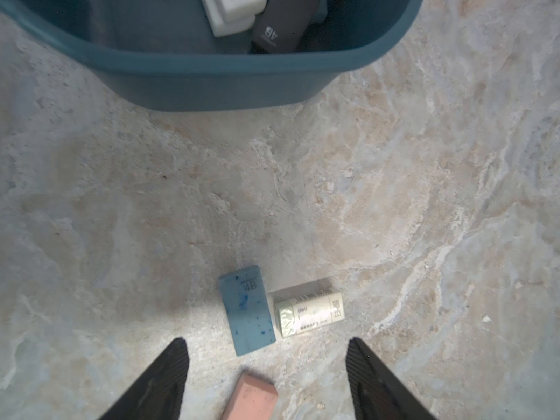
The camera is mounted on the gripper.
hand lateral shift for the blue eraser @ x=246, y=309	1.3 centimeters left.
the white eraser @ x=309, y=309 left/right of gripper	Right.
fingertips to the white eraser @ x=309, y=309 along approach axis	4.2 centimeters.
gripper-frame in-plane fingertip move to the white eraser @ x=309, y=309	2.5 centimeters right, then 2.7 centimeters down.
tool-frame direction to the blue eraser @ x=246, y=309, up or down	Down.
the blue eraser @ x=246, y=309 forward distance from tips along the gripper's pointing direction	3.7 centimeters.
